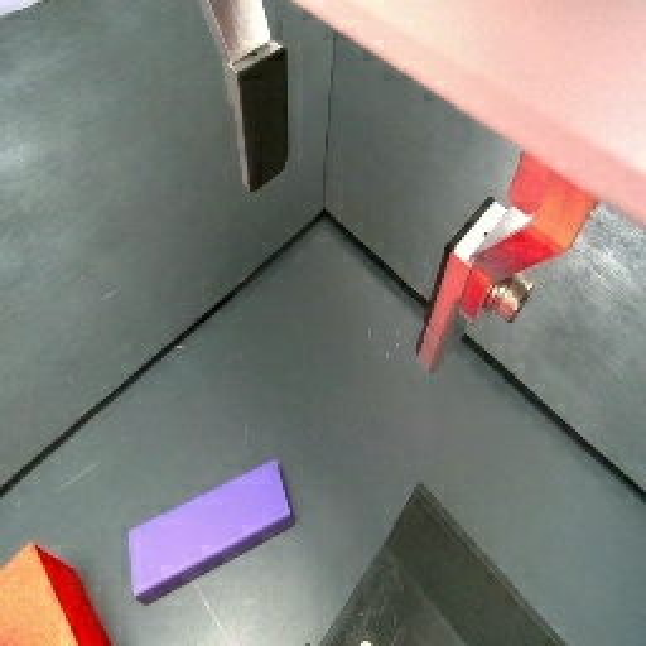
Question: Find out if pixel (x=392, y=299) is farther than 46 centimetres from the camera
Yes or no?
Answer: No.

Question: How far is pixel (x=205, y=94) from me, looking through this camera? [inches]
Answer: 13.4 inches.

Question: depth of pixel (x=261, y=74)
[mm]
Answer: 137 millimetres.

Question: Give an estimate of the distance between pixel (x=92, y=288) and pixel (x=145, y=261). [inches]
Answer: 1.7 inches.

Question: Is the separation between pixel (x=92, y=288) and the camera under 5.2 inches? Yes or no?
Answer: No.

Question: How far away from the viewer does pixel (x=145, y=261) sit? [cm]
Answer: 32.1 centimetres.

